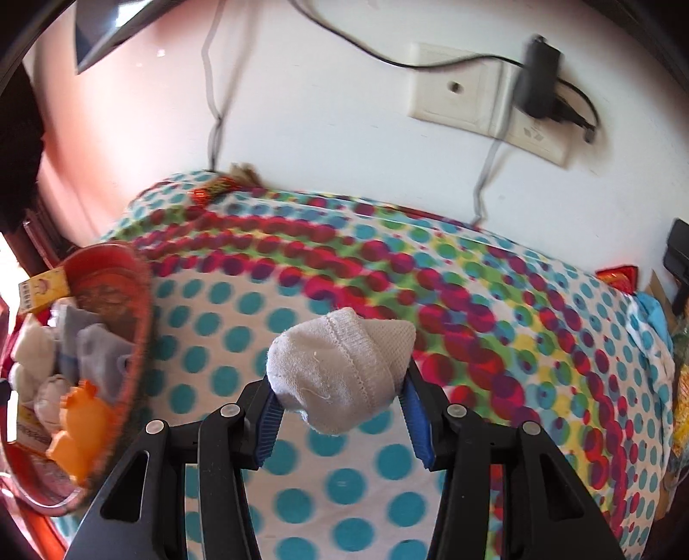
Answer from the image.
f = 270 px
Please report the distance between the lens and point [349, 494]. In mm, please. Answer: 123
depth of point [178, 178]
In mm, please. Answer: 332
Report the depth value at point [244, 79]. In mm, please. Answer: 225
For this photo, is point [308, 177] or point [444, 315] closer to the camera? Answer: point [444, 315]
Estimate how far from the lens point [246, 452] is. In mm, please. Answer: 62
